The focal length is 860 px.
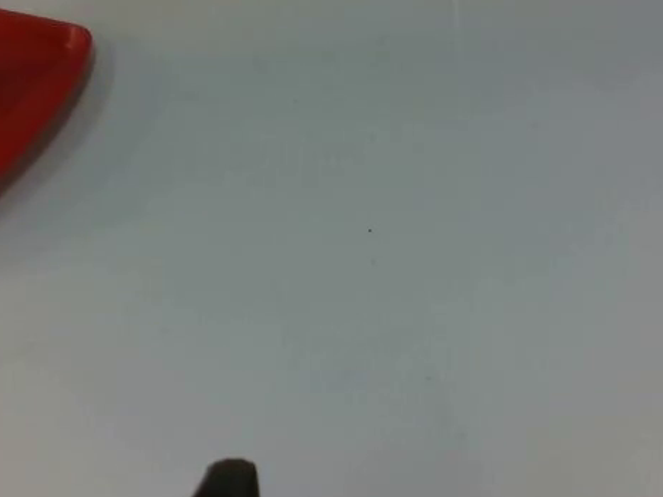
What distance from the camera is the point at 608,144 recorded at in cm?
57.8

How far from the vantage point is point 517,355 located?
0.466 meters

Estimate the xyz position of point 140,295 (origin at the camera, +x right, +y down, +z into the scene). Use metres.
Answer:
(-0.112, 0.027, 0.502)

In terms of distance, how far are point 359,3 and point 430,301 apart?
0.308 m

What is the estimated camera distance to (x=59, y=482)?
0.422 meters

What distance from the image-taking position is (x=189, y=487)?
1.371ft

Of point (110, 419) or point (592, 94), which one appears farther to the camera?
point (592, 94)

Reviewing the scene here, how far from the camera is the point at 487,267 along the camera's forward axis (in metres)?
0.509

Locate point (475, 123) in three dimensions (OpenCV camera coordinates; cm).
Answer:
(9.7, -8.5, 59.7)

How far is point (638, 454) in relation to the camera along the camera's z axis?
425 mm

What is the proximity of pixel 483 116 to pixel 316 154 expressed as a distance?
0.118 meters

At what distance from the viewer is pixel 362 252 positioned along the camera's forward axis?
519 mm

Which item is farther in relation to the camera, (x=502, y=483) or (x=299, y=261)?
(x=299, y=261)

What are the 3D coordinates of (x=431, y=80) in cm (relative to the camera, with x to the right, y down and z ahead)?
(7.1, -12.0, 63.1)

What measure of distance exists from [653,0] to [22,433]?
21.81 inches

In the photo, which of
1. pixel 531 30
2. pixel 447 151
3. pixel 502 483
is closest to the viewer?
pixel 502 483

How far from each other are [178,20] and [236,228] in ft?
0.783

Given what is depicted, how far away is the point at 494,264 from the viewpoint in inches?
20.09

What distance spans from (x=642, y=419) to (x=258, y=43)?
395mm

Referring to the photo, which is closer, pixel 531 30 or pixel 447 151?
pixel 447 151

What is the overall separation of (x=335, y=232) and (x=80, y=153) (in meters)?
0.191

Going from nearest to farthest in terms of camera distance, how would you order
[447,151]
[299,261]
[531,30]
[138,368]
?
[138,368]
[299,261]
[447,151]
[531,30]

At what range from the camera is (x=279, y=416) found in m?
0.444
